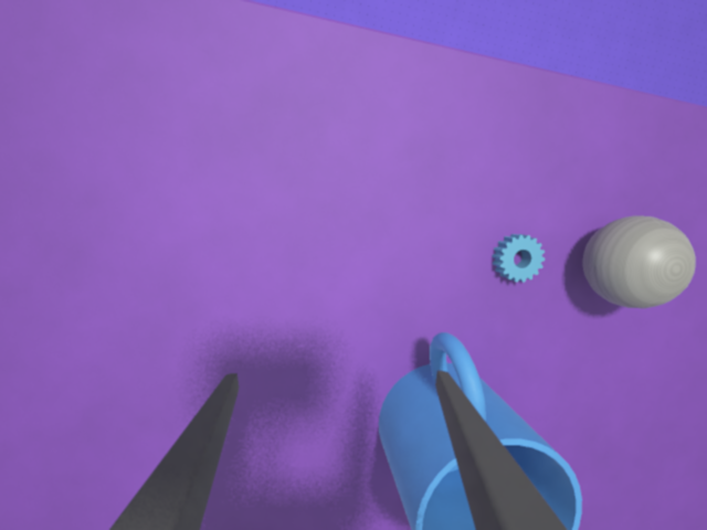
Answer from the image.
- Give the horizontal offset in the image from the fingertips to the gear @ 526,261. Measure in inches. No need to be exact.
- 5 in to the right to line up with the gear @ 526,261.
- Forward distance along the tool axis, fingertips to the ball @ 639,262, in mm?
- 93 mm ahead.
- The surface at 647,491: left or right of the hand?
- I'm going with right.
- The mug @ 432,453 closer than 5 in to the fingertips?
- Yes.
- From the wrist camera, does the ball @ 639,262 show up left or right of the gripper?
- Confirmed: right.
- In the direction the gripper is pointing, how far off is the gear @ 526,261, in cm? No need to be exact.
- 13 cm forward.
